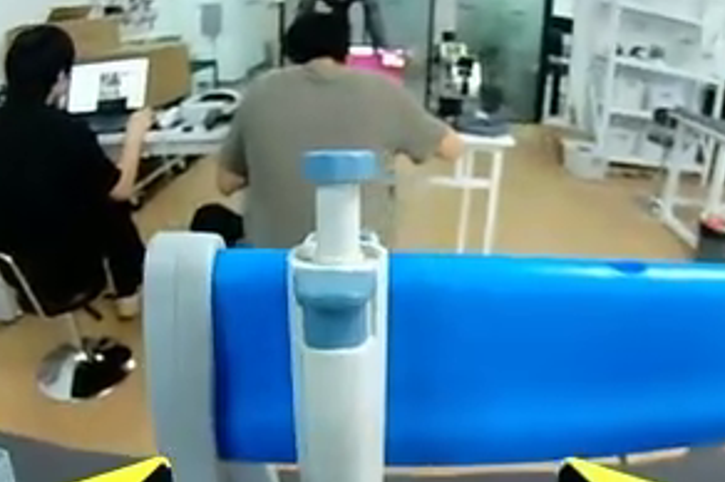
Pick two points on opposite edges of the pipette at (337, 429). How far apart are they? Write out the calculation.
Actual size ≈ 2.2 cm
Opposite edges: (296, 429), (383, 429)
Size in the image = 383 − 296 = 87 px
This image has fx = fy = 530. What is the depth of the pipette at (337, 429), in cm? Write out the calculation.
Distance = focal length × actual size ÷ size in the image = 530 × 2.2 ÷ 87 = 13.4 cm
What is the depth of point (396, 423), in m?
0.16
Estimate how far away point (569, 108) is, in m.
4.50
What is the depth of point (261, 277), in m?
0.15
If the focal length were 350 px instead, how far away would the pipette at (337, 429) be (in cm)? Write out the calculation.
Distance = focal length × actual size ÷ size in the image = 350 × 2.2 ÷ 87 = 8.9 cm
